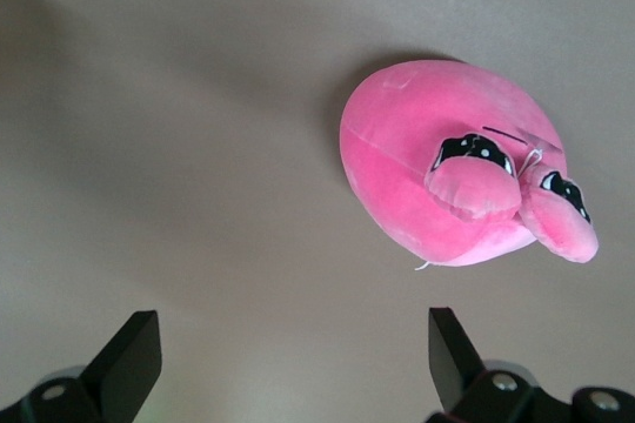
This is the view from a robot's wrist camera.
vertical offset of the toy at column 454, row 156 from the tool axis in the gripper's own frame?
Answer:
1.7 in up.
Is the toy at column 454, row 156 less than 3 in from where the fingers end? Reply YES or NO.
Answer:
NO.
